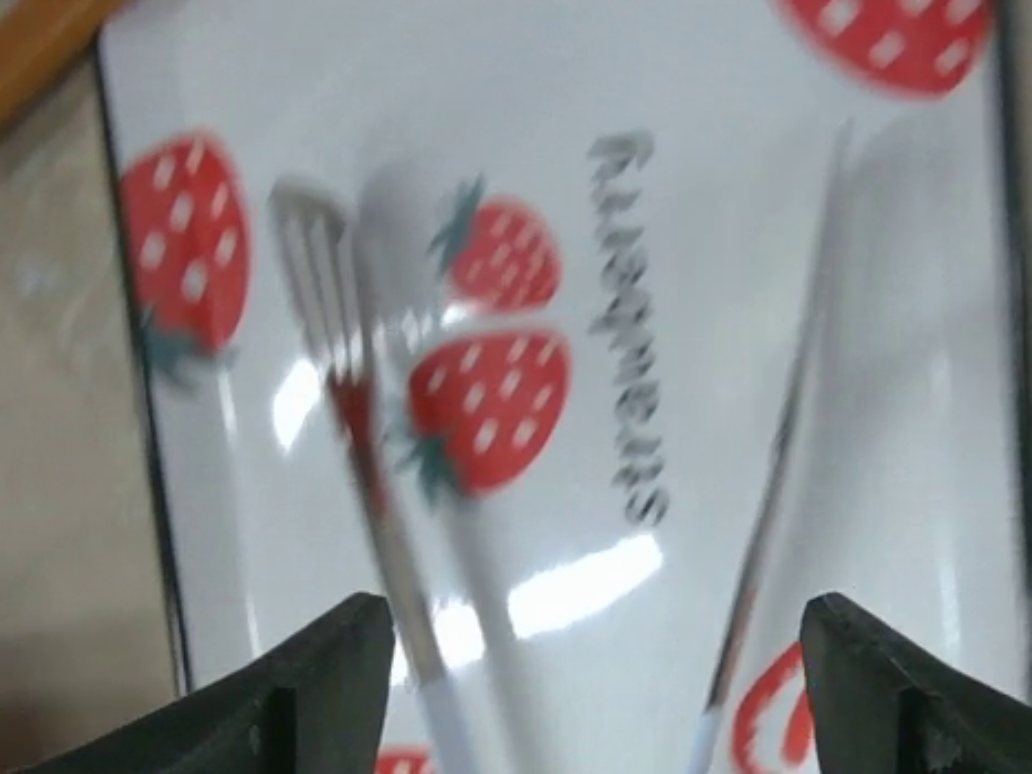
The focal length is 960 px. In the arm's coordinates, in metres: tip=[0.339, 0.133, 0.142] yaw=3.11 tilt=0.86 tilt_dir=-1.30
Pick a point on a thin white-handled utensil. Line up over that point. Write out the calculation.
Thin white-handled utensil: at (774, 478)
Where the gripper would land: (751, 531)
Error right in the image ≈ 0.007 m
Error up in the image ≈ 0.014 m
Image right, in the arm's axes = (cos(yaw), sin(yaw)) = (cos(3.11), sin(3.11)) = (-1.000, 0.032)
Image up, in the arm's axes = (-sin(yaw), cos(yaw)) = (-0.032, -1.000)
Move = error right * image right + error up * image up = 0.007 * (-1.000, 0.032) + 0.014 * (-0.032, -1.000) = (-0.007, -0.014) m
New position = tip + move = (0.339, 0.133) + (-0.007, -0.014) = (0.332, 0.119) m
Length of the move = sqrt((-0.007)^2 + (-0.014)^2) = 0.016 m
Lined up before the move (within 0.02 m)? 0.016 < 0.02, so yes
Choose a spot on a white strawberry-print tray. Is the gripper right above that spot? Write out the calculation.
White strawberry-print tray: at (891, 301)
Where the gripper would land: (751, 531)
Error right in the image ≈ 0.037 m
Error up in the image ≈ 0.061 m
Image right, in the arm's axes = (cos(yaw), sin(yaw)) = (cos(3.11), sin(3.11)) = (-1.000, 0.032)
Image up, in the arm's axes = (-sin(yaw), cos(yaw)) = (-0.032, -1.000)
Move = error right * image right + error up * image up = 0.037 * (-1.000, 0.032) + 0.061 * (-0.032, -1.000) = (-0.039, -0.060) m
New position = tip + move = (0.339, 0.133) + (-0.039, -0.060) = (0.300, 0.073) m
Length of the move = sqrt((-0.039)^2 + (-0.060)^2) = 0.072 m
Lined up (within 0.02 m)? 0.072 >= 0.02, so no
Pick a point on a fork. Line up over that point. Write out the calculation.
Fork: at (363, 412)
Where the gripper would land: (751, 531)
Error right in the image ≈ -0.121 m
Error up in the image ≈ 0.034 m
Image right, in the arm's axes = (cos(yaw), sin(yaw)) = (cos(3.11), sin(3.11)) = (-1.000, 0.032)
Image up, in the arm's axes = (-sin(yaw), cos(yaw)) = (-0.032, -1.000)
Move = error right * image right + error up * image up = -0.121 * (-1.000, 0.032) + 0.034 * (-0.032, -1.000) = (0.120, -0.038) m
New position = tip + move = (0.339, 0.133) + (0.120, -0.038) = (0.459, 0.095) m
Length of the move = sqrt(0.120^2 + (-0.038)^2) = 0.126 m
Lined up before the move (within 0.02 m)? 0.126 >= 0.02, so no
